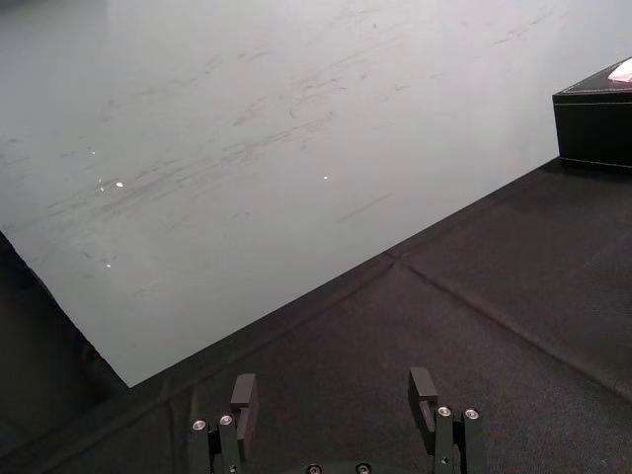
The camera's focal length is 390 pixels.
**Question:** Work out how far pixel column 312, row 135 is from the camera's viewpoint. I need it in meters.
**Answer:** Estimated at 0.676 m.

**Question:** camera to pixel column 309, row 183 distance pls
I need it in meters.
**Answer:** Depth: 0.699 m.

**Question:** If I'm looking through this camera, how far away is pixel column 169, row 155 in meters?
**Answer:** Depth: 0.618 m.

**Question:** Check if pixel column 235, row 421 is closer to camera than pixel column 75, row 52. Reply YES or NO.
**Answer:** YES

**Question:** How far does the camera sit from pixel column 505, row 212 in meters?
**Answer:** That's 0.525 m.

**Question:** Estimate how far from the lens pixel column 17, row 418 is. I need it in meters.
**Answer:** 0.569 m.

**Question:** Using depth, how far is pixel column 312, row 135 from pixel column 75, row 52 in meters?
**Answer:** It comes to 0.368 m.

